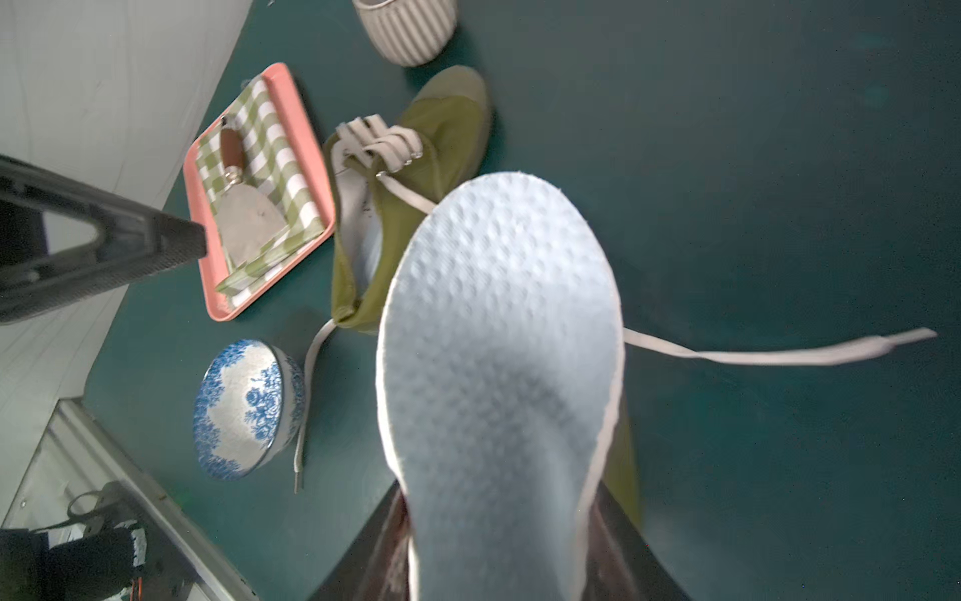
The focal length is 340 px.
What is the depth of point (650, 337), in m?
0.257
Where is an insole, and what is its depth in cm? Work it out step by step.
Pixel: (498, 261)
Opposite edges: (377, 387), (620, 387)
Size in the image = 620 − 377 = 243 px
Real size ≈ 5.6 cm
Distance from the camera = focal length × real size ÷ size in the image = 340 × 5.6 ÷ 243 = 7.8 cm
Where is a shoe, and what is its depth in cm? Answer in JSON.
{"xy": [398, 168], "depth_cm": 28.6}
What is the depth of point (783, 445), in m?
0.218
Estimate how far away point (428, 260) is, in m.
0.081
